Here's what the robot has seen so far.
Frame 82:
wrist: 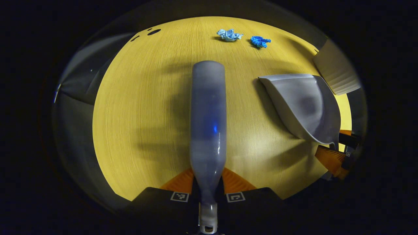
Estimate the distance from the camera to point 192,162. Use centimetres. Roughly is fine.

~10 cm

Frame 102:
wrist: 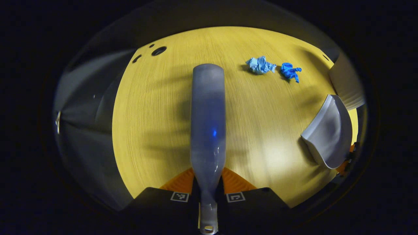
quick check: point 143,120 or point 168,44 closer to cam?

Point 143,120

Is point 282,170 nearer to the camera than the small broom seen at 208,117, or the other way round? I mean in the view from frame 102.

The small broom seen at 208,117

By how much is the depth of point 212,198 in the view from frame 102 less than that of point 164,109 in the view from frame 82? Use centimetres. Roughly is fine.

8 cm

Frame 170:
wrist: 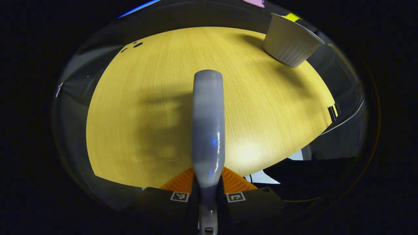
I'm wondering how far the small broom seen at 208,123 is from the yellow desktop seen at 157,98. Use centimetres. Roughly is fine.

~15 cm

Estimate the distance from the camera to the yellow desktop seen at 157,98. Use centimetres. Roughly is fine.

~20 cm

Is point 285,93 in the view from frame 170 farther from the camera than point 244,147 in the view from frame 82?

Yes

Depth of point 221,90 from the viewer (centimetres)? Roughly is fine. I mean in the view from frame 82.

~12 cm

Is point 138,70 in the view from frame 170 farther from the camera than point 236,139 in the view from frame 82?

Yes

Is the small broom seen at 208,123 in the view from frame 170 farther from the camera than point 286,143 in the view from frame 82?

No

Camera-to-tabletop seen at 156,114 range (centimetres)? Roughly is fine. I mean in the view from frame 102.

~18 cm

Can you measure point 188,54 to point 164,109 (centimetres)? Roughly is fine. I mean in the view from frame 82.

~13 cm

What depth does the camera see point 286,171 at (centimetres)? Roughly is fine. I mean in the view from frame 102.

~13 cm

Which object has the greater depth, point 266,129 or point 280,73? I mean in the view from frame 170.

Point 280,73

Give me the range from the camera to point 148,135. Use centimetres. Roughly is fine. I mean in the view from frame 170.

~18 cm

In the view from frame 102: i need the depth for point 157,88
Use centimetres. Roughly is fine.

~19 cm

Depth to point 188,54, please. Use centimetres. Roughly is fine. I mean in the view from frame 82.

~17 cm

